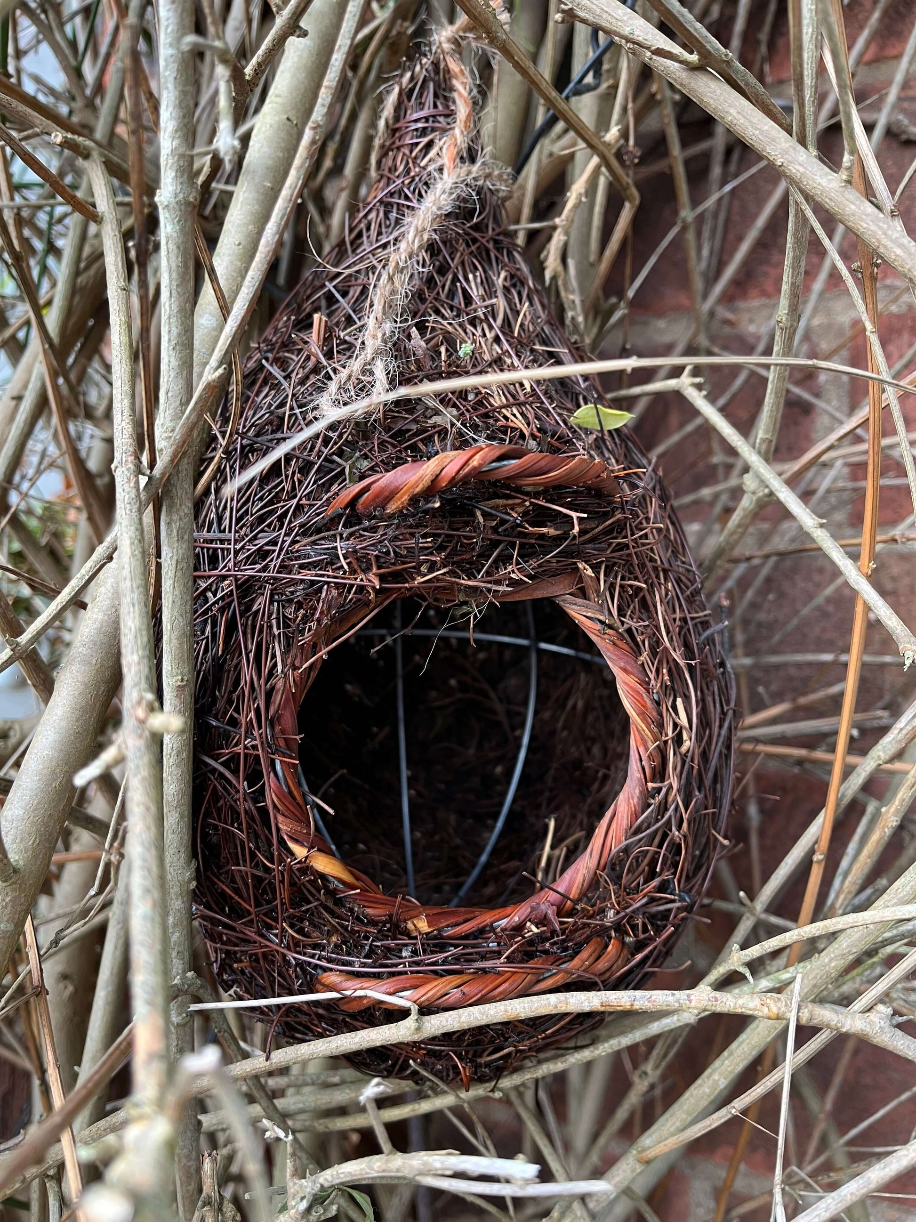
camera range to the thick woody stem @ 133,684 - 23 cm
